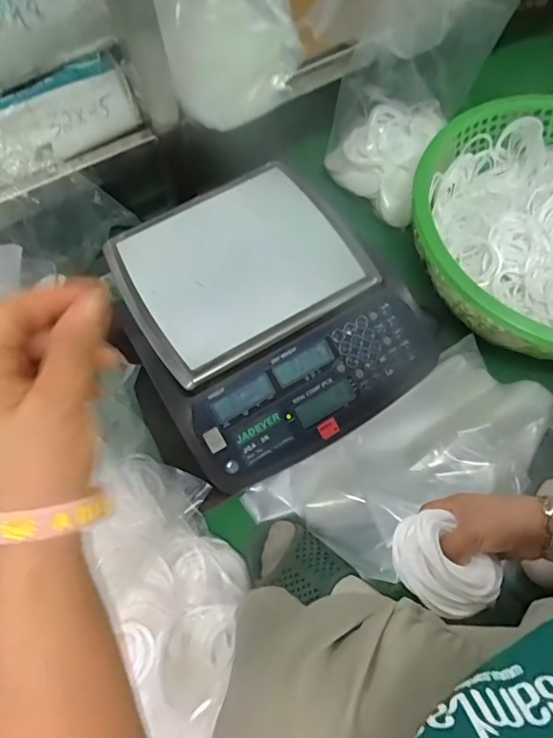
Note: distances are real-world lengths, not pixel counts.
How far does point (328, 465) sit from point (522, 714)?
0.439 m

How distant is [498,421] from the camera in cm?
62.6

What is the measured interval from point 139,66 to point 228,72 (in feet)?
0.441

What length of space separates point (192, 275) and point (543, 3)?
3.116 ft

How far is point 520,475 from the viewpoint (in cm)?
61.3

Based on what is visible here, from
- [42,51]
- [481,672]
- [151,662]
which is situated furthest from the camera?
[42,51]

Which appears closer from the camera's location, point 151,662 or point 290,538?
point 151,662

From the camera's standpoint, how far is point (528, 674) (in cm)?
20.6

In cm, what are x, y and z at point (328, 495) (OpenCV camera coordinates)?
(6.5, 16.0, 61.8)

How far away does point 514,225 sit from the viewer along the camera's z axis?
72.8 cm

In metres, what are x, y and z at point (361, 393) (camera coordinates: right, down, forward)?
(0.108, 0.031, 0.623)

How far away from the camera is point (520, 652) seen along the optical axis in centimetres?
21.7

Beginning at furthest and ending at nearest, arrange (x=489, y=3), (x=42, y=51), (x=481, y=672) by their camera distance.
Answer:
(x=489, y=3), (x=42, y=51), (x=481, y=672)

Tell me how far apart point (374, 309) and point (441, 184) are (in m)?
0.284

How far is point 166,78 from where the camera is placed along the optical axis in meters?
0.585

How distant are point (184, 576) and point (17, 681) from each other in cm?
39.3

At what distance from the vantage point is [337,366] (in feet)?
2.034

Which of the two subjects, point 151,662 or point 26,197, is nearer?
point 151,662

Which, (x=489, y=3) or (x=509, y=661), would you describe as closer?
(x=509, y=661)

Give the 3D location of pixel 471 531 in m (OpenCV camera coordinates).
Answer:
(0.172, 0.143, 0.432)

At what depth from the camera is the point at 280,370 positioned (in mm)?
605

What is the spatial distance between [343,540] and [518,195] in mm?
587

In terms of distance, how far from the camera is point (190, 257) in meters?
0.610
